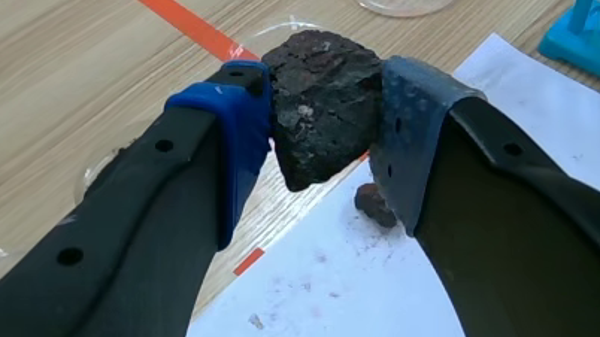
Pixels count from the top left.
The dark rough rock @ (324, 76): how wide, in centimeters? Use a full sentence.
Edge to edge, the dark rough rock @ (324, 76) spans 2.7 centimeters.

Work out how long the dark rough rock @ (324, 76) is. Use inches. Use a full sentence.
At full length, the dark rough rock @ (324, 76) measures close to 1.5 inches.

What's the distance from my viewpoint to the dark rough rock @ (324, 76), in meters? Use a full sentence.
In this image, the depth of the dark rough rock @ (324, 76) is roughly 0.146 meters.

